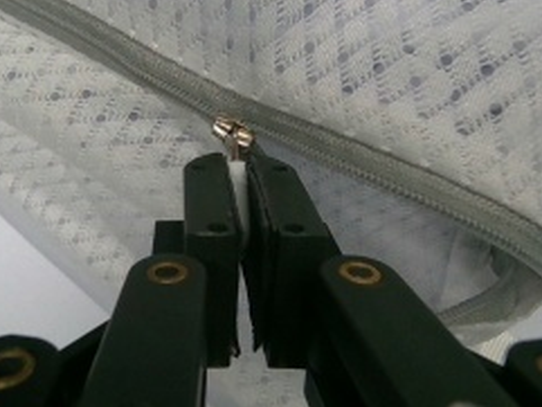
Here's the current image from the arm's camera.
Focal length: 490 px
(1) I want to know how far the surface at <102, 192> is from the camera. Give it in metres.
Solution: 0.127 m
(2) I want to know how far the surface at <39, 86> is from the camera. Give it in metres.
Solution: 0.122 m
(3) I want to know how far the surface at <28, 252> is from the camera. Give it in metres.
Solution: 0.140 m
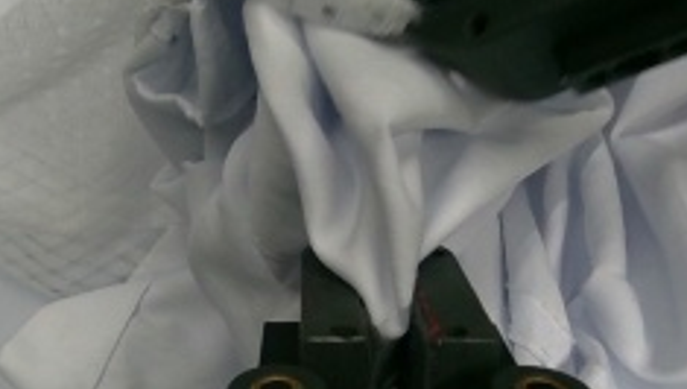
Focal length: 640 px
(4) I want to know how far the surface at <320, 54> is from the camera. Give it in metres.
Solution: 0.087 m
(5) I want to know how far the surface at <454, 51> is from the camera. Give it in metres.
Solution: 0.080 m
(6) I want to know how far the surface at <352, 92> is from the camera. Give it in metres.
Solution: 0.083 m
